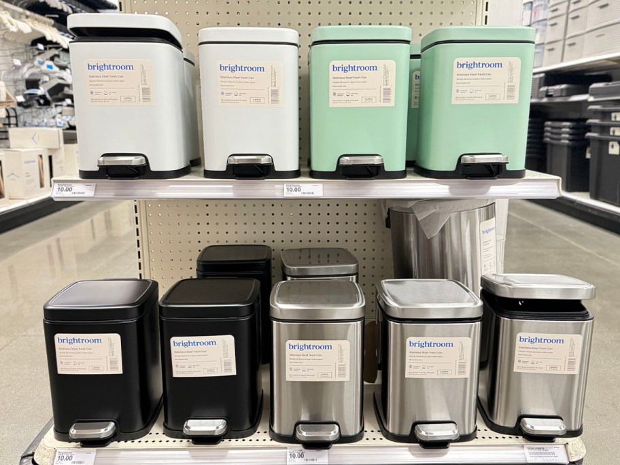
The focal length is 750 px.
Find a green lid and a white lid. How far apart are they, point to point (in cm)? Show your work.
Green lid: pixel (478, 34), depth ≈ 126.5 cm
White lid: pixel (121, 22), depth ≈ 124.7 cm
Gap across the image ≈ 60.0 cm
Depth gap = 126.5 − 124.7 = 1.8 cm
Straight-line distance = √(gap across the image² + depth gap²) = √(60.0² + 1.8²) = 60.0 cm
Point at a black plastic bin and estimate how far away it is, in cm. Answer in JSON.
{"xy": [211, 359], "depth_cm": 132.0}
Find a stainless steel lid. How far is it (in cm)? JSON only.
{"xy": [538, 287], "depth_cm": 132.3}
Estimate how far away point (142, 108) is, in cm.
127.6
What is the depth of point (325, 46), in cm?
127.2
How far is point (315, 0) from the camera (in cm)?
161.9
